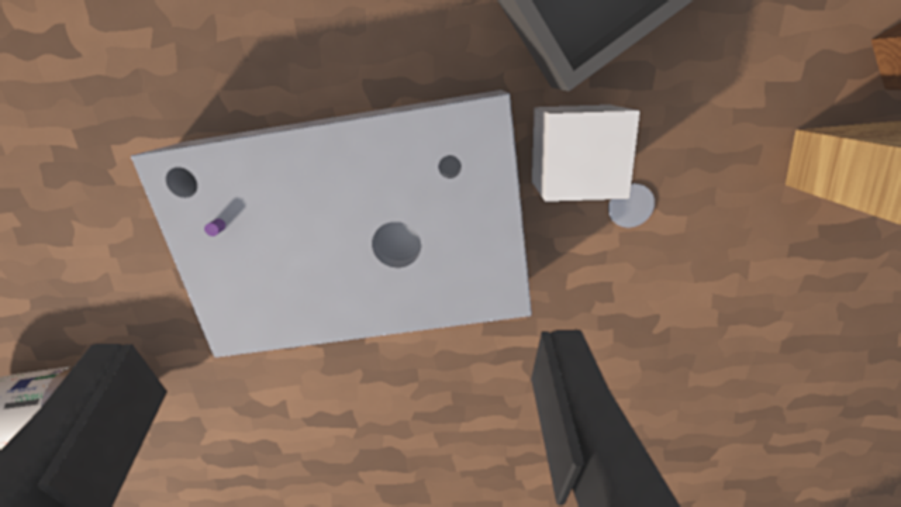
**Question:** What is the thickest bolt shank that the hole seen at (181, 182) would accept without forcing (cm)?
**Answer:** 1.5 centimeters

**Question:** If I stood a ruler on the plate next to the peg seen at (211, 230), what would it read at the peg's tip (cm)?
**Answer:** 0.8 centimeters

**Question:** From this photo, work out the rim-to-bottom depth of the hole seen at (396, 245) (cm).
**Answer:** 1.0 centimeters

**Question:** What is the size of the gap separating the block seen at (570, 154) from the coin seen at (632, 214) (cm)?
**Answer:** 1.0 centimeters

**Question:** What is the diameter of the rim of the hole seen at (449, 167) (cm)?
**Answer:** 1.1 centimeters

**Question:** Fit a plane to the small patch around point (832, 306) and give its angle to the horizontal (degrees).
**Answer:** 0°

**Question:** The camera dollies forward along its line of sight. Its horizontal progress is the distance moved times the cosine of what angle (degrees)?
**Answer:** 68°

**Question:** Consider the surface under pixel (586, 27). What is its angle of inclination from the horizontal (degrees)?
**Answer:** 0°

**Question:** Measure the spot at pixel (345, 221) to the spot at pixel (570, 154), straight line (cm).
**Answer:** 10.8 centimeters

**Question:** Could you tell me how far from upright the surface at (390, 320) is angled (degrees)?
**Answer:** 90°

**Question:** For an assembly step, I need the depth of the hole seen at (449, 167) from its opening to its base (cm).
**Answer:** 0.8 centimeters

